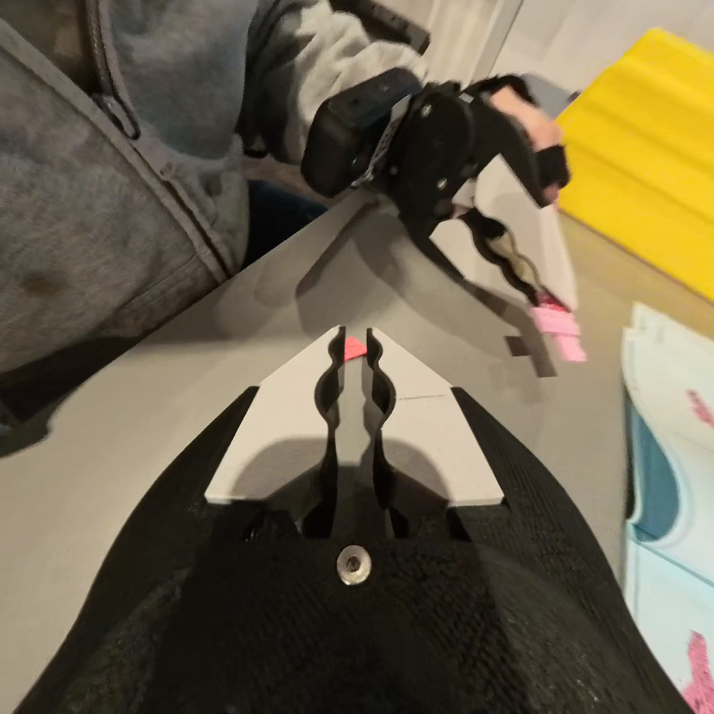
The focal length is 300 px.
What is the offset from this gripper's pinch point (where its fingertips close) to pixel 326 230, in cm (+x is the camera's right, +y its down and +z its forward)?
(-2.2, -7.9, 6.5)

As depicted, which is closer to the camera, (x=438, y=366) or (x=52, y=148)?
(x=52, y=148)

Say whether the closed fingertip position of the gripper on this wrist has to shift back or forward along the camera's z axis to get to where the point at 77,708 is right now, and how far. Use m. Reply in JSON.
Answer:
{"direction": "back", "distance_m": 0.116}

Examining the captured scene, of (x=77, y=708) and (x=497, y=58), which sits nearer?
(x=77, y=708)

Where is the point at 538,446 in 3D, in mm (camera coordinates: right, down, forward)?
(104, 51, 171)

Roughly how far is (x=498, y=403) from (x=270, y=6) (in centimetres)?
30.2

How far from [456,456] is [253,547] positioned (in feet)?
0.158

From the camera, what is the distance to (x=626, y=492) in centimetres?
16.9

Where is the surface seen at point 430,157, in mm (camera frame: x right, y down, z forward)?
(46, -125, 188)

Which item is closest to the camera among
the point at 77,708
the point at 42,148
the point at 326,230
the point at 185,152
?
the point at 77,708

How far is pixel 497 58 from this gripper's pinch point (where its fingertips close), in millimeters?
2918

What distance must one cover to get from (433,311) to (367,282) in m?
0.049

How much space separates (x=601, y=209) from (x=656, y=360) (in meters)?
0.153

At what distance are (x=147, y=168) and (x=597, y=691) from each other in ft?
0.638

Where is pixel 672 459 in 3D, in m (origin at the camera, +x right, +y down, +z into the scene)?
(0.161, 0.053, 0.153)

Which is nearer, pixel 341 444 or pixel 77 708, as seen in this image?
pixel 77 708

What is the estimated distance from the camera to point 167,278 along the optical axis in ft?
0.535

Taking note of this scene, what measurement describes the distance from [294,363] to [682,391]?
277 mm

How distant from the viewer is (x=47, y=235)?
110 mm

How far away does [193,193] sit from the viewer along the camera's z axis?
0.504 feet

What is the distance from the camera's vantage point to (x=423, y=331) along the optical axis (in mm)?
193

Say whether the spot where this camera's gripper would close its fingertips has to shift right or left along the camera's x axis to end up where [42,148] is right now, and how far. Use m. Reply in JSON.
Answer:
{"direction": "left", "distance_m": 0.103}

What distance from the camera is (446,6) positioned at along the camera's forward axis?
5.957ft

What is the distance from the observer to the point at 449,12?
1.824 meters

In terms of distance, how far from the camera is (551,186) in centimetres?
17.6

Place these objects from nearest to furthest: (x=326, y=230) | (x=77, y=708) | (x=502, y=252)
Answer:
(x=77, y=708), (x=326, y=230), (x=502, y=252)

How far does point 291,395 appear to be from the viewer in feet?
0.302
